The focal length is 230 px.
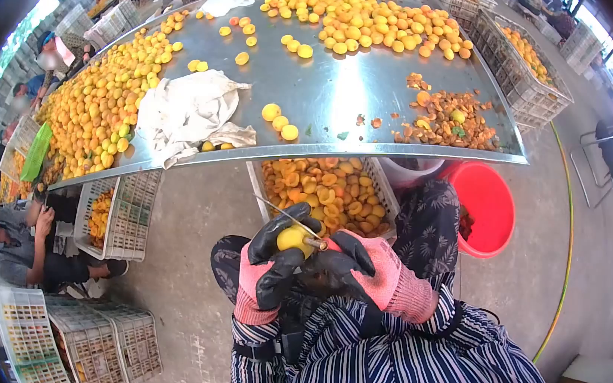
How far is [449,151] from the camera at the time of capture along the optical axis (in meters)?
0.441

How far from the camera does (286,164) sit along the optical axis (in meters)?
0.786

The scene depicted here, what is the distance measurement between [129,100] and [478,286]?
1.578 m

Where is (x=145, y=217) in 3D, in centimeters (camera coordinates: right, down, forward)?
(-78.7, 11.3, 91.2)

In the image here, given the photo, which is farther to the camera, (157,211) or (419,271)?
(157,211)

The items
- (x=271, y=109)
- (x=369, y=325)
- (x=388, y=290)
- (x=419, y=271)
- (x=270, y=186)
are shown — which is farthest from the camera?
(x=270, y=186)

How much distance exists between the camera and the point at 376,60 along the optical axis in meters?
0.614

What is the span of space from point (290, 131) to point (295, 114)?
0.081m

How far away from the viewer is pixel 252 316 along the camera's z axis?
0.257 metres

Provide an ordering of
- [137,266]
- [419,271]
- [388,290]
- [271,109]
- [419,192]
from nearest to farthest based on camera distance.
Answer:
[388,290]
[419,271]
[419,192]
[271,109]
[137,266]

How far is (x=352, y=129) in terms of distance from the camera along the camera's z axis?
0.530 m

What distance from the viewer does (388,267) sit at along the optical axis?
21.7 centimetres

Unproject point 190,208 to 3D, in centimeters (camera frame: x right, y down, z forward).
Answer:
(-53.0, 6.8, 95.0)

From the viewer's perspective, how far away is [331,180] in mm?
684

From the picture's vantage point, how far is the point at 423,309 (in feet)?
0.688

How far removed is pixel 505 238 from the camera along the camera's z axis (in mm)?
555

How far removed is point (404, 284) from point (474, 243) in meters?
0.763

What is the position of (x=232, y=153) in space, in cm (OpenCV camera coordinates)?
(-16.1, -8.4, 48.0)

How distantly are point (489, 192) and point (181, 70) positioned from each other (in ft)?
4.149

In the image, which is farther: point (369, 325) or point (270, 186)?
point (270, 186)

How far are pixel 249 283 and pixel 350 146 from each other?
0.342 metres

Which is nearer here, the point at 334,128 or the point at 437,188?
the point at 437,188

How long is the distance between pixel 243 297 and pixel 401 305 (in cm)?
18.8
